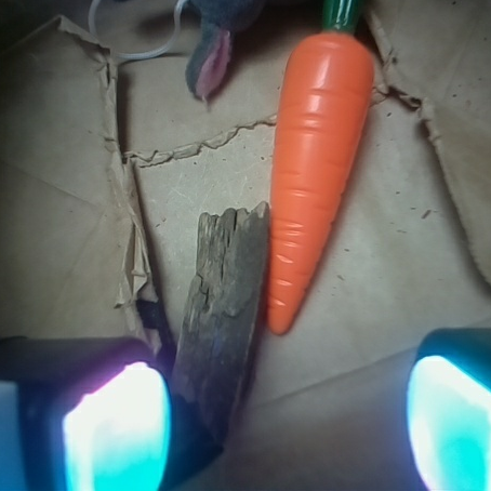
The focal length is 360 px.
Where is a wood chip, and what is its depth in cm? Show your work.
Pixel: (224, 314)
Opposite edges: (202, 422), (239, 209)
Size in pixels = sqrt((239 - 202)**2 + (422 - 209)**2) = 216 px
Real size ~ 6.6 cm
Depth = focal length * real size / size in pixels = 360 * 6.6 / 216 = 11.0 cm
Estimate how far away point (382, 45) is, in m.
0.13
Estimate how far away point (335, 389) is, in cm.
11.0
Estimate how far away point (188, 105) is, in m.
0.13
